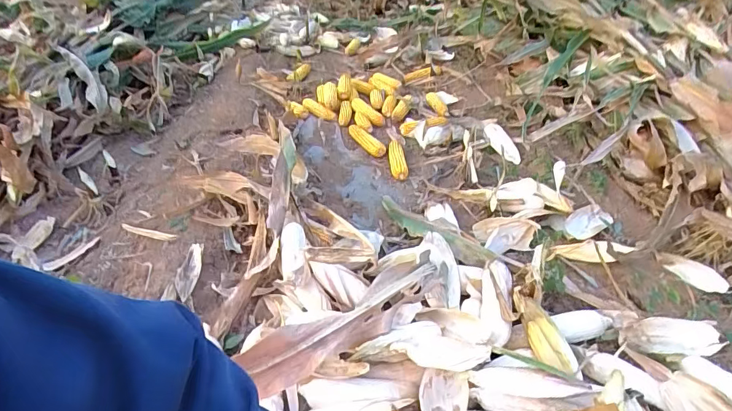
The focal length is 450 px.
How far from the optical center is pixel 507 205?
4.443 ft

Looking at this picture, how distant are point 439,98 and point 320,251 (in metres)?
1.213

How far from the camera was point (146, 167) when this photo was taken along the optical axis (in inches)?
67.12

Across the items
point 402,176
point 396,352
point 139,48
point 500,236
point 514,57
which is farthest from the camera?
point 139,48

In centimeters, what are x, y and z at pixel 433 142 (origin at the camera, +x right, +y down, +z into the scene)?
(25.4, -23.8, 168.2)

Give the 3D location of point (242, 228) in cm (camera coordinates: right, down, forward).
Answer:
(-36.0, 6.7, 131.7)

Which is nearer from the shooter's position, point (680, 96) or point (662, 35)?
point (680, 96)

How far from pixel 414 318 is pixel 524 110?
3.562 feet

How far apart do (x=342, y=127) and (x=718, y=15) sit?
1416 millimetres

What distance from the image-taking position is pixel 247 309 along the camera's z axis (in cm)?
109.2

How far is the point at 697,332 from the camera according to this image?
0.894 metres

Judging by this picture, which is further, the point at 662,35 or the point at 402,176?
the point at 662,35

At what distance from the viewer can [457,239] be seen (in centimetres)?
117.8

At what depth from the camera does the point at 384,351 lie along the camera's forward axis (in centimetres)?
85.1

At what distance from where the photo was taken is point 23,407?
0.678 ft

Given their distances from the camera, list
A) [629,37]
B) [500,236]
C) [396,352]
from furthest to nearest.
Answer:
[629,37]
[500,236]
[396,352]

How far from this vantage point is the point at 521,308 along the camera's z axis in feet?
3.080

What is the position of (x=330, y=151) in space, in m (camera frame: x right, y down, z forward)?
(-0.132, -0.198, 1.655)

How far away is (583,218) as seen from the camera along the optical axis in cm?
127.3

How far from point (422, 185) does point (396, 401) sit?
84.8 centimetres

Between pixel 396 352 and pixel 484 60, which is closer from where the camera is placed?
pixel 396 352

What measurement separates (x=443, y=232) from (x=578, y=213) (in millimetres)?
410

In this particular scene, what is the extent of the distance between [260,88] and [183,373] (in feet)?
6.609
